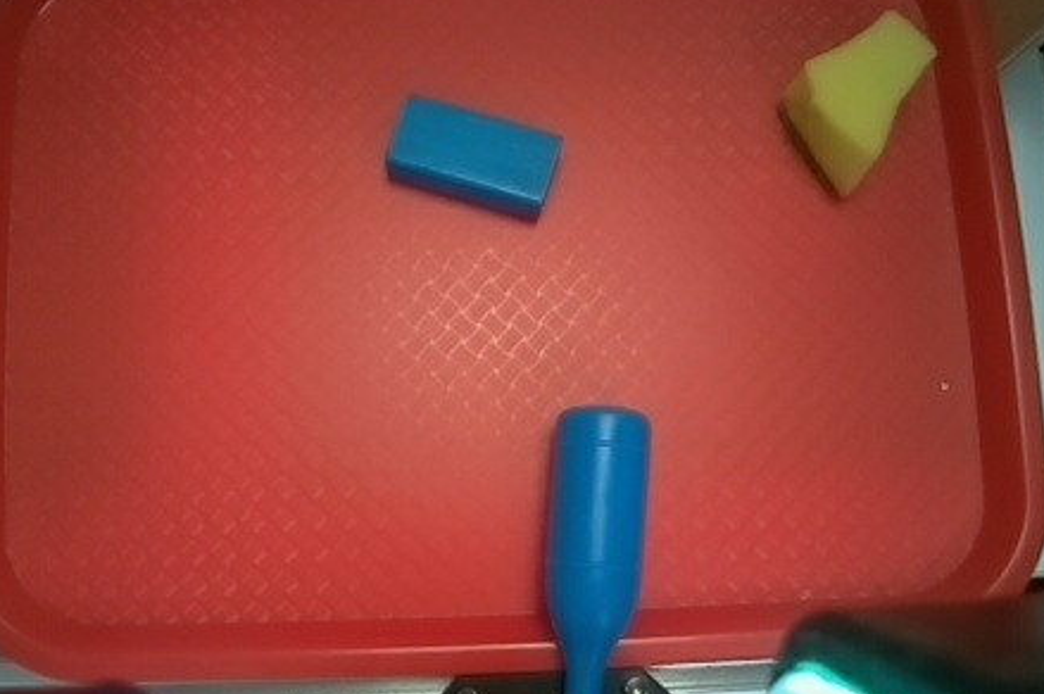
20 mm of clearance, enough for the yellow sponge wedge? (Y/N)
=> N
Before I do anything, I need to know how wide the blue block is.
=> Somewhere near 33 mm.
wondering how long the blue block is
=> Approximately 62 mm.
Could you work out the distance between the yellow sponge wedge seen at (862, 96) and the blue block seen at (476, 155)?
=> My estimate is 144 mm.
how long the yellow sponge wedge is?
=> Somewhere around 64 mm.
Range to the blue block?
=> It's 289 mm away.
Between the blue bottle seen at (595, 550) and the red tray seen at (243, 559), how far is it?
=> Looks like 128 mm.
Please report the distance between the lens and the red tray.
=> Depth: 286 mm.
